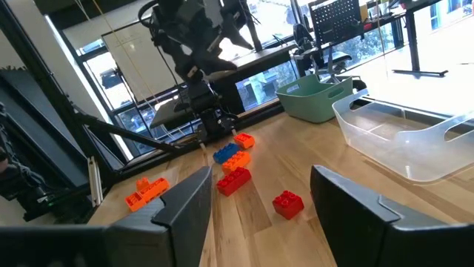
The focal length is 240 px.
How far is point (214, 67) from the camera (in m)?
0.50
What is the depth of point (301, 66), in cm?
270.7
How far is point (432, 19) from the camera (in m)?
3.33
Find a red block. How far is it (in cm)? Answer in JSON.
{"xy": [289, 206], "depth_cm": 33.8}
